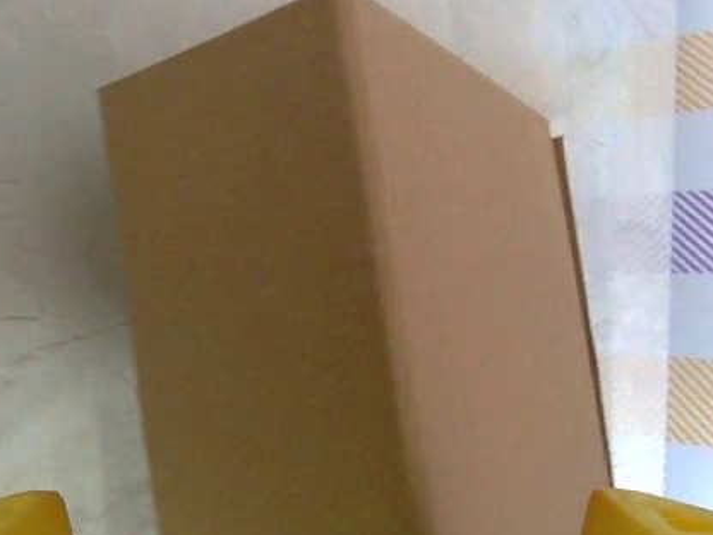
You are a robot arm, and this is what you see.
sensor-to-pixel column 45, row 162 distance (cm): 12.9
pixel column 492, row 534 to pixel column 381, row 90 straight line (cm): 7.5
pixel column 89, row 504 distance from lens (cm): 13.6
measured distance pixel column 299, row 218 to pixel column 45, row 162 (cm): 6.4
